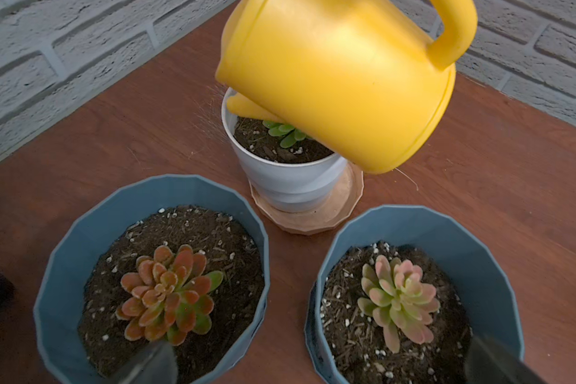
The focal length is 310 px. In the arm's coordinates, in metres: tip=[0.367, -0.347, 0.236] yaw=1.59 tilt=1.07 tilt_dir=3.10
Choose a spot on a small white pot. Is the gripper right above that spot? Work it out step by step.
Small white pot: pixel (290, 178)
Where the gripper would land: (295, 382)
Gap right in the picture ~ -0.015 m
Gap up in the picture ~ 0.140 m
Picture right, in the arm's axes = (cos(yaw), sin(yaw)) = (cos(1.59), sin(1.59)) = (-0.019, 1.000)
Picture up, in the arm's axes = (-sin(yaw), cos(yaw)) = (-1.000, -0.019)
Move = gap right * picture right + gap up * picture up = -0.015 * (-0.019, 1.000) + 0.140 * (-1.000, -0.019) = (-0.140, -0.018) m
Target = tip + move = (0.367, -0.347) + (-0.140, -0.018) = (0.227, -0.365) m
Distance to move = sqrt((-0.140)**2 + (-0.018)**2) = 0.141 m
Lined up (within 0.02 m)? 0.141 >= 0.02, so no
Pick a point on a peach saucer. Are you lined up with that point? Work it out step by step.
Peach saucer: pixel (320, 217)
Where the gripper would land: (295, 382)
Gap right in the picture ~ 0.022 m
Gap up in the picture ~ 0.154 m
Picture right, in the arm's axes = (cos(yaw), sin(yaw)) = (cos(1.59), sin(1.59)) = (-0.019, 1.000)
Picture up, in the arm's axes = (-sin(yaw), cos(yaw)) = (-1.000, -0.019)
Move = gap right * picture right + gap up * picture up = 0.022 * (-0.019, 1.000) + 0.154 * (-1.000, -0.019) = (-0.154, 0.019) m
Target = tip + move = (0.367, -0.347) + (-0.154, 0.019) = (0.213, -0.328) m
Distance to move = sqrt((-0.154)**2 + 0.019**2) = 0.155 m
Lined up (within 0.02 m)? 0.155 >= 0.02, so no
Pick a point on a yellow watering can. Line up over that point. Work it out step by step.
Yellow watering can: pixel (338, 78)
Where the gripper would land: (295, 382)
Gap right in the picture ~ 0.008 m
Gap up in the picture ~ 0.118 m
Picture right, in the arm's axes = (cos(yaw), sin(yaw)) = (cos(1.59), sin(1.59)) = (-0.019, 1.000)
Picture up, in the arm's axes = (-sin(yaw), cos(yaw)) = (-1.000, -0.019)
Move = gap right * picture right + gap up * picture up = 0.008 * (-0.019, 1.000) + 0.118 * (-1.000, -0.019) = (-0.118, 0.006) m
Target = tip + move = (0.367, -0.347) + (-0.118, 0.006) = (0.249, -0.341) m
Distance to move = sqrt((-0.118)**2 + 0.006**2) = 0.118 m
Already lined up (within 0.02 m)? 0.118 >= 0.02, so no
